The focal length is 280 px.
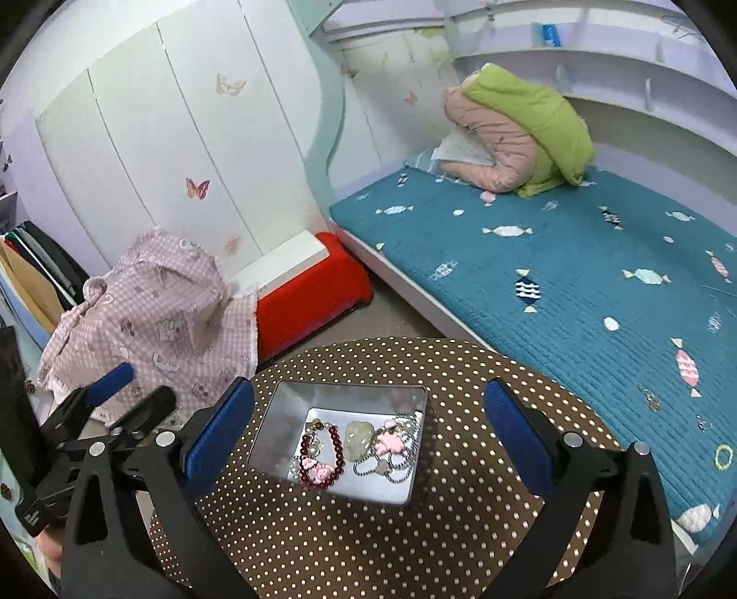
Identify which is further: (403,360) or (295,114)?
(295,114)

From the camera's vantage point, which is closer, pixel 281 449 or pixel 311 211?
pixel 281 449

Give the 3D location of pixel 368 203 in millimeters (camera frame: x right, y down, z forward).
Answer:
(0, -459, 1307)

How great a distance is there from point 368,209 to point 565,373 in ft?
3.484

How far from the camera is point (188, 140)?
0.954 m

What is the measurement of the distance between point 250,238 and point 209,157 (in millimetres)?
478

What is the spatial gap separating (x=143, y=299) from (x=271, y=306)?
0.576 metres

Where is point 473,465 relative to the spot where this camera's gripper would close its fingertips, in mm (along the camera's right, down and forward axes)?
(91, 107, 76)

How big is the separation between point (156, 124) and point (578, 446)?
152.9cm

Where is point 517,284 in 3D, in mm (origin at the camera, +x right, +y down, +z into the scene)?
(402, -43, 690)

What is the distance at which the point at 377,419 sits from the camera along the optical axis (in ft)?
0.877

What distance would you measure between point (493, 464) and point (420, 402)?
0.090 m

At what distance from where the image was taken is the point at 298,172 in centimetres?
129.0

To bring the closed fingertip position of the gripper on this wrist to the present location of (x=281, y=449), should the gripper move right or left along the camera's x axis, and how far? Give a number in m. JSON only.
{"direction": "left", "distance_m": 0.086}

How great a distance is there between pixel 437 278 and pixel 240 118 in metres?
1.125

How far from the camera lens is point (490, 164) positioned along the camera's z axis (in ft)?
3.331

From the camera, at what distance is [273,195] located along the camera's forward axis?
4.241 ft

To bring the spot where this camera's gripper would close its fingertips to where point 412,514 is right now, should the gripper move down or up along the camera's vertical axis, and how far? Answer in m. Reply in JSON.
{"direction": "down", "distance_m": 0.146}

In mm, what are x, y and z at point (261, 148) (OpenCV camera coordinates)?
(-507, -720, 1145)

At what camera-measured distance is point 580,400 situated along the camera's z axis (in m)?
0.202

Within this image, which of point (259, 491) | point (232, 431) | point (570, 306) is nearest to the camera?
point (232, 431)

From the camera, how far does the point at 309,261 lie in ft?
4.016

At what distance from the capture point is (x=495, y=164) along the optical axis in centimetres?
97.6

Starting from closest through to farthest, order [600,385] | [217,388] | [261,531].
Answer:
[261,531]
[600,385]
[217,388]

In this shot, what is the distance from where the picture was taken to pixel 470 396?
0.835 ft

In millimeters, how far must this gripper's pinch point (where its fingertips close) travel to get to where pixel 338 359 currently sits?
220

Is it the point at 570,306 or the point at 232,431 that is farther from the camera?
the point at 570,306
